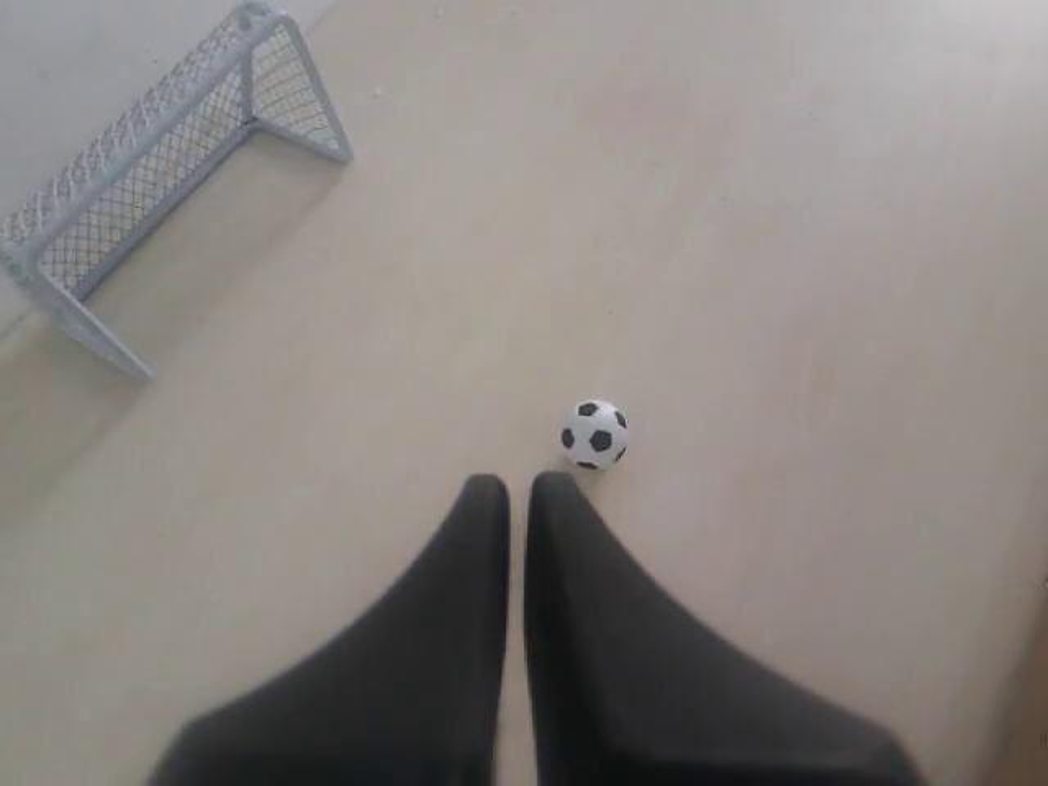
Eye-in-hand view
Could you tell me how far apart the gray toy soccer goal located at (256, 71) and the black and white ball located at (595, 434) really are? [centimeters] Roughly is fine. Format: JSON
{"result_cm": 34}

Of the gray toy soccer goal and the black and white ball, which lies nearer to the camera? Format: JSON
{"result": "black and white ball"}

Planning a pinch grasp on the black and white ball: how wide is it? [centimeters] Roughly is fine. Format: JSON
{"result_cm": 3}

